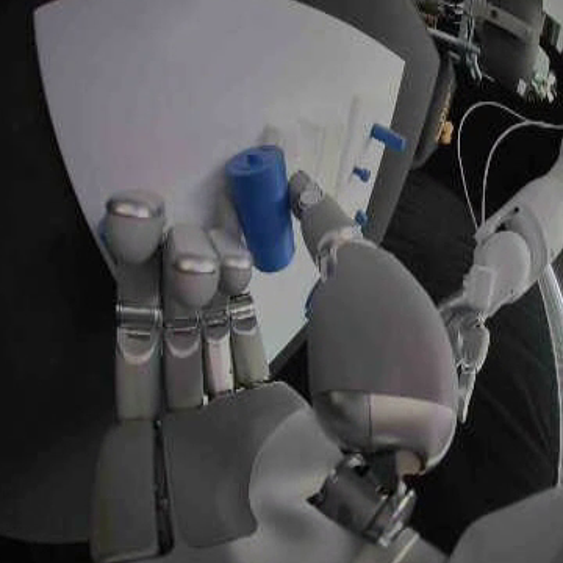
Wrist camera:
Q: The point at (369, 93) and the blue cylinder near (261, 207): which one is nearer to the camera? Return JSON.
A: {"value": "blue cylinder near (261, 207)"}
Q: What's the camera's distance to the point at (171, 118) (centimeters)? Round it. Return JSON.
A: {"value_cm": 8}
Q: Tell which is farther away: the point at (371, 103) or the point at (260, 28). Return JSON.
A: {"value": "point at (371, 103)"}
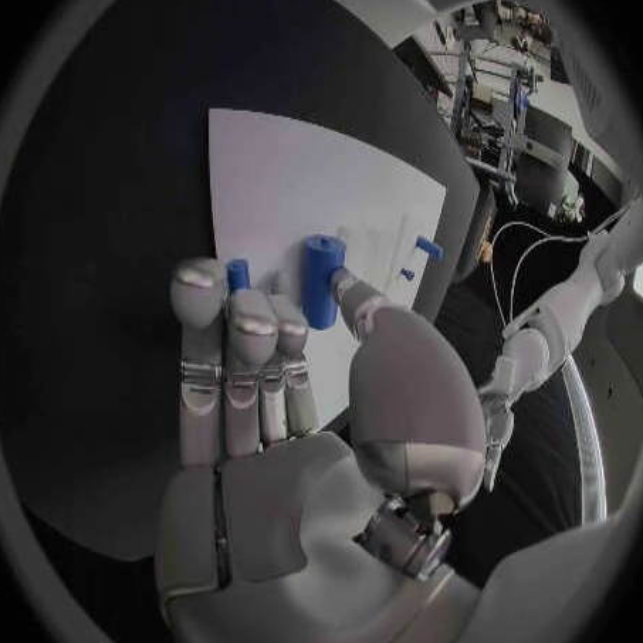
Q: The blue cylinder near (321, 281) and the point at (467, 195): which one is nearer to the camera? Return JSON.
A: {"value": "blue cylinder near (321, 281)"}
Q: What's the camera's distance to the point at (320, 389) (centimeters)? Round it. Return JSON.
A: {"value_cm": 27}
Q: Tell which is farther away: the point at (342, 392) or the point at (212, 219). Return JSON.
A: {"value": "point at (342, 392)"}
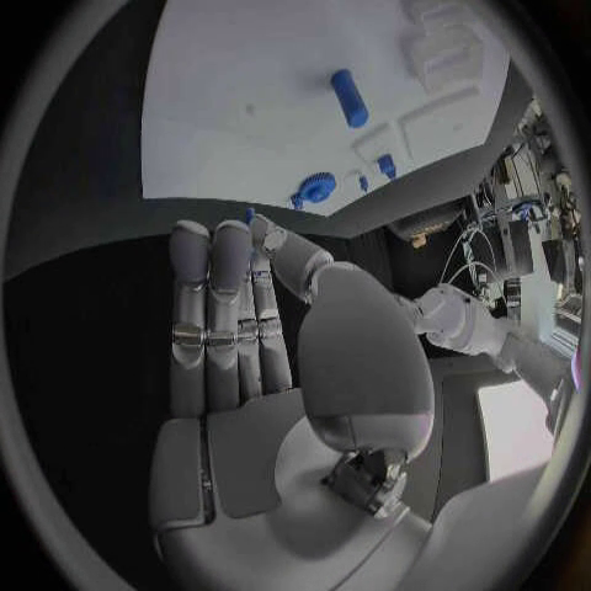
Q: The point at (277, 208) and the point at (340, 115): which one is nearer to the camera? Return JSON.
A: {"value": "point at (340, 115)"}
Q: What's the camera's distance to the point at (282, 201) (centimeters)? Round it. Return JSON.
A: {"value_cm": 28}
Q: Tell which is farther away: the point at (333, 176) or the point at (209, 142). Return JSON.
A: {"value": "point at (333, 176)"}
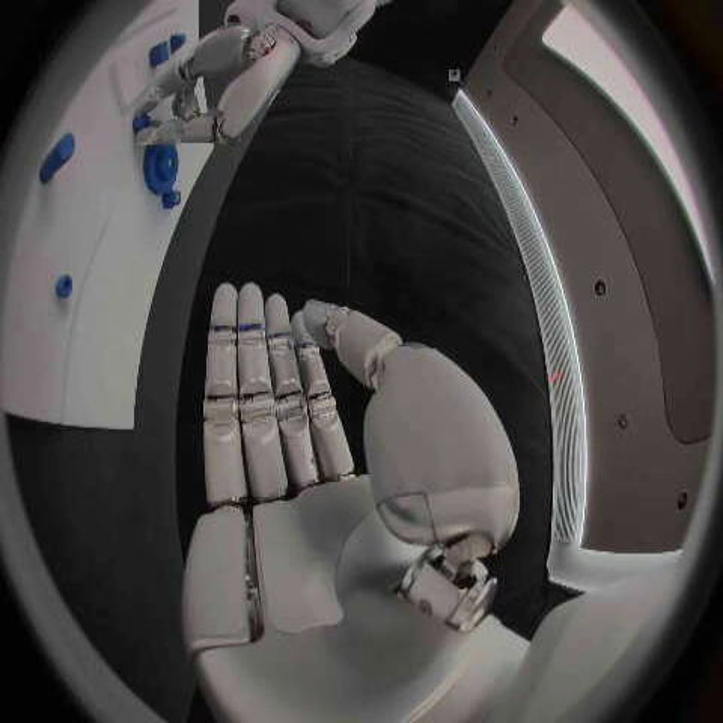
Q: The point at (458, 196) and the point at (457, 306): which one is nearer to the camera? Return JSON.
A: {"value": "point at (457, 306)"}
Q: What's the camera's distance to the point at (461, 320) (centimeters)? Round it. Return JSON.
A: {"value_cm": 88}
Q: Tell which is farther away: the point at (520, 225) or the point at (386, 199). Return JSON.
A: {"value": "point at (520, 225)"}
